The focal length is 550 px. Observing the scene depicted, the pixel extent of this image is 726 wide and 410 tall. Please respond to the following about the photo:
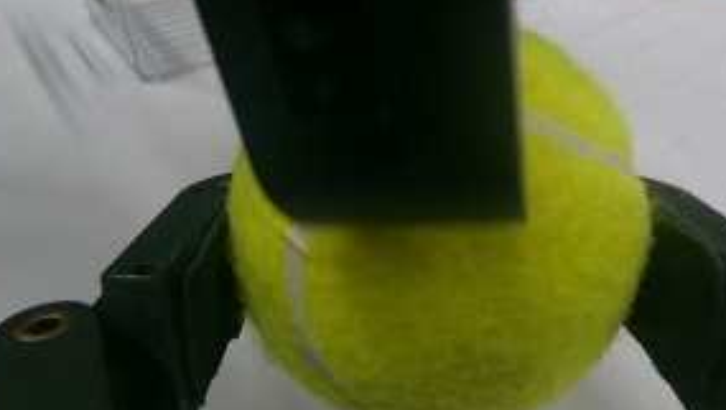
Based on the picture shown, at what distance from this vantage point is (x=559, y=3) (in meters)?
0.340

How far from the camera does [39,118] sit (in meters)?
0.241

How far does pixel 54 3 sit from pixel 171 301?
0.338 meters

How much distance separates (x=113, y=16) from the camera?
26.4 centimetres

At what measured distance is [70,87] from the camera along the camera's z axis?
259mm

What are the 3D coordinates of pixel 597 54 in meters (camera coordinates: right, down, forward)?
(0.125, -0.080, 0.288)

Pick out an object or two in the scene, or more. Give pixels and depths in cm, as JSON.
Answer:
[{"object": "fuzzy yellow tennis ball", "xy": [441, 273], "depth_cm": 5.4}]

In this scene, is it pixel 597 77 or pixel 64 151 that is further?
pixel 597 77

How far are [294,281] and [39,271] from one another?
0.151 m

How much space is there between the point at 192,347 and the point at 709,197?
20.6cm

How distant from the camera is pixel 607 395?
0.145 m

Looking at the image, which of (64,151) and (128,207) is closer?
(128,207)

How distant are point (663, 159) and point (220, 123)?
0.609ft

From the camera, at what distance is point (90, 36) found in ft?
0.980

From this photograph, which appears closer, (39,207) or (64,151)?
(39,207)

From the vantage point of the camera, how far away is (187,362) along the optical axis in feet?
0.213

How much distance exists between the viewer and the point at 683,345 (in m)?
0.070

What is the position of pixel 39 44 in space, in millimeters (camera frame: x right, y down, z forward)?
(-169, -84, 292)
